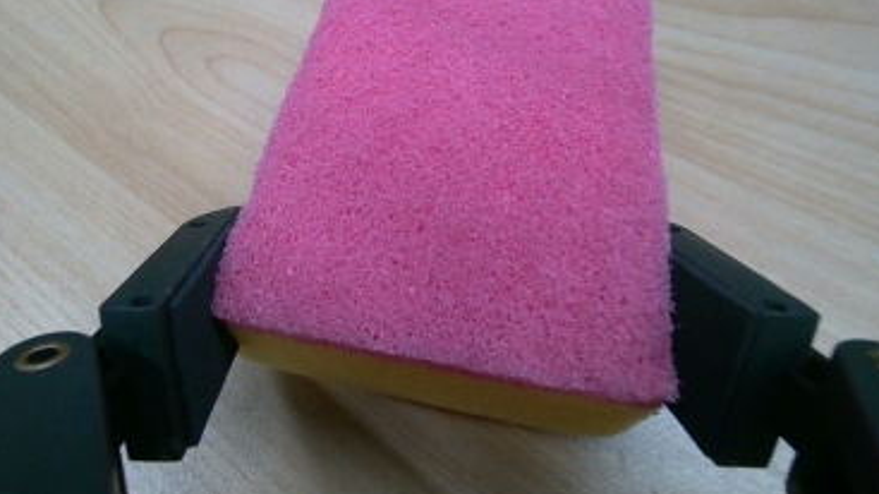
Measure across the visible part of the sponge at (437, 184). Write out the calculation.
Physical size ≈ 6.7 cm
Opposite edges: (255, 184), (664, 184)
Size in pixels = 664 − 255 = 409 px
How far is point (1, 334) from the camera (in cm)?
11.7
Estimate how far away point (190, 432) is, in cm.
6.9
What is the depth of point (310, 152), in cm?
8.8
